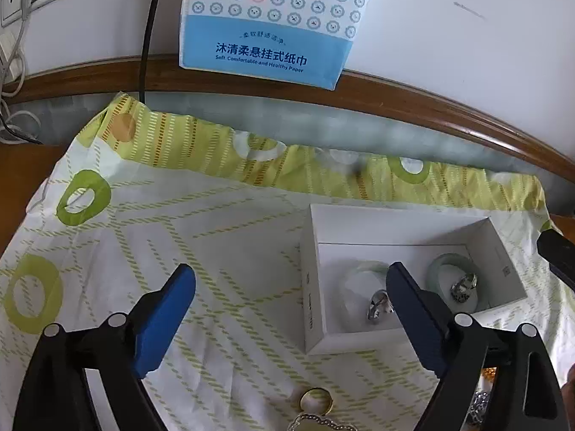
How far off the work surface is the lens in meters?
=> 0.173 m
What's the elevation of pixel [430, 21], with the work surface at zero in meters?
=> 0.185 m
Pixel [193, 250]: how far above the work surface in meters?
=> 0.000 m
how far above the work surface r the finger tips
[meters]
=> 0.058 m
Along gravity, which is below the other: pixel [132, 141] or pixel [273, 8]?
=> Pixel [132, 141]
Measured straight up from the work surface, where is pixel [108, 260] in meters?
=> 0.000 m
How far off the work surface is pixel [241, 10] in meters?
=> 0.154 m
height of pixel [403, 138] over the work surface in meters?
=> 0.022 m
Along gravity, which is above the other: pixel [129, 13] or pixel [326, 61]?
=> Pixel [129, 13]
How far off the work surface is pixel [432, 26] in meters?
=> 0.180 m
